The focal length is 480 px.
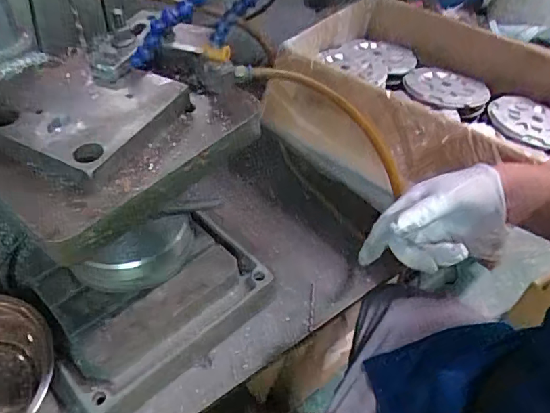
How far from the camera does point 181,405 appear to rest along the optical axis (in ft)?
1.940

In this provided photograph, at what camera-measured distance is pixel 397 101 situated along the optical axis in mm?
692

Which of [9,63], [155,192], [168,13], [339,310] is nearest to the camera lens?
[168,13]

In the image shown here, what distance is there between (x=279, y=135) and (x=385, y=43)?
302 mm

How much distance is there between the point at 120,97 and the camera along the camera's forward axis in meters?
0.465

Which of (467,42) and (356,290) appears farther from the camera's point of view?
(467,42)

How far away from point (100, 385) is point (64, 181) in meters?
0.283

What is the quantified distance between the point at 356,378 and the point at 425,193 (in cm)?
29.0

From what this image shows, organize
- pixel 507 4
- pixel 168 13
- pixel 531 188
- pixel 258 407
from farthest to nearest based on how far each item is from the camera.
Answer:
pixel 507 4, pixel 258 407, pixel 531 188, pixel 168 13

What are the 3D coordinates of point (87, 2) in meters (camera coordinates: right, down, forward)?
(-0.263, -0.285, 0.651)

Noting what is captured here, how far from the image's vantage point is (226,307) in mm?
646

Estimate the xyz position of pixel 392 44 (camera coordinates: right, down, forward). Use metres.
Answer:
(0.211, -0.295, 0.907)

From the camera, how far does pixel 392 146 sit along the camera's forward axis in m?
0.672

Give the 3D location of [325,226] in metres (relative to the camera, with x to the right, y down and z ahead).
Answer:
(0.081, 0.034, 0.802)

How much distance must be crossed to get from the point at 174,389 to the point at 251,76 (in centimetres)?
40.0

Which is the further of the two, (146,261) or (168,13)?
(146,261)

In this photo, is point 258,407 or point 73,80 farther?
point 258,407

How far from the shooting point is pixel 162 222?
61.9 cm

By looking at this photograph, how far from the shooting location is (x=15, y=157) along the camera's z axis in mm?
426

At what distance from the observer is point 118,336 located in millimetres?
577

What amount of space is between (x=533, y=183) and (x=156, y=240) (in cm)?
42.2

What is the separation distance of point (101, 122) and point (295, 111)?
0.390m

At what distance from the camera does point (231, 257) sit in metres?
0.684
